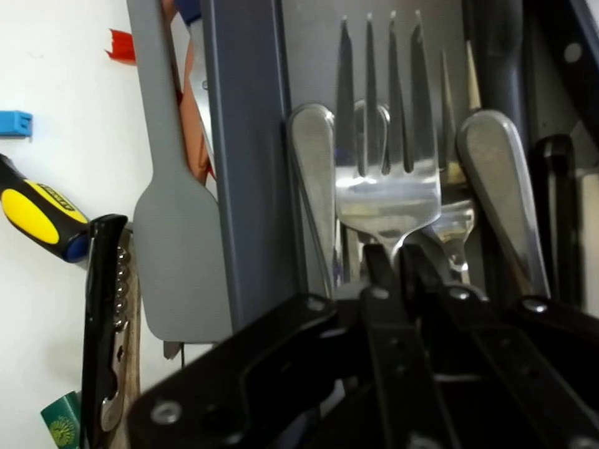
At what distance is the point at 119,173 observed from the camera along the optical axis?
0.881 feet

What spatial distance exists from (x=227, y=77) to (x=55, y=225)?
133 millimetres

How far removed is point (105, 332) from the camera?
0.823ft

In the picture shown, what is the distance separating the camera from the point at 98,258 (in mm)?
242

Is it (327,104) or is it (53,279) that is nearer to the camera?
(327,104)

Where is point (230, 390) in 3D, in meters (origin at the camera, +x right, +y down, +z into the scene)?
(-0.014, 0.033, 0.090)

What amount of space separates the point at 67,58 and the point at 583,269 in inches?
11.65

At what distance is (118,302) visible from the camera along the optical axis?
257 millimetres

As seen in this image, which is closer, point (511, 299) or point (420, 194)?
point (420, 194)

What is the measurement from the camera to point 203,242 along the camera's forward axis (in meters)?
0.236

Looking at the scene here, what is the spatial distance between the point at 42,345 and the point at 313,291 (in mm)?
183

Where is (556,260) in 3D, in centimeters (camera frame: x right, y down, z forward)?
(10.4, 1.5, 18.4)

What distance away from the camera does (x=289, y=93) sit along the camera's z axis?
225mm

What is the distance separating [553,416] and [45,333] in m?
0.293

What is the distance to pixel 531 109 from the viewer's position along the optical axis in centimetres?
19.1

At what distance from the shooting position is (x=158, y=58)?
0.243m

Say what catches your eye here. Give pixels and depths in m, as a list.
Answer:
- grey spatula [179, 262]: 0.241 m
- fork [389, 193]: 0.165 m
- screwdriver [32, 214]: 0.255 m

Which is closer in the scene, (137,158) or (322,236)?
(322,236)
